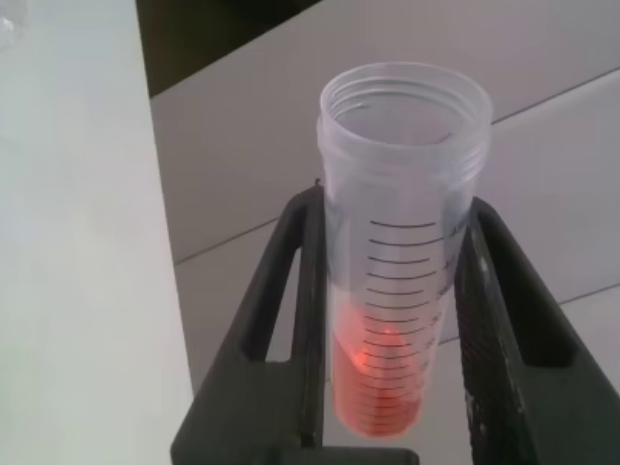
i need the depth for the spot at (505, 71)
Don't use digits.
=> One thousand thirteen millimetres.
Give me the range from the camera to the tube at (399, 255). Don't use digits.
=> One hundred seven millimetres.
Estimate the depth separation of the spot at (341, 48) relative to the spot at (370, 174). Don't use digits.
=> One thousand twenty-six millimetres.
How far apart, point to point, are the spot at (370, 174) and the tube at (399, 255)? Don't use digits.
=> Twenty millimetres.
I'm trying to tell which is farther from the camera, the spot at (442, 45) or the spot at (28, 197).
=> The spot at (442, 45).
What's the depth of the spot at (582, 200) in this frame? Don't use digits.
=> Nine hundred seventy-three millimetres.
What's the z-distance of the spot at (292, 36) from the camera? Don't use digits.
=> One thousand one hundred sixty-one millimetres.
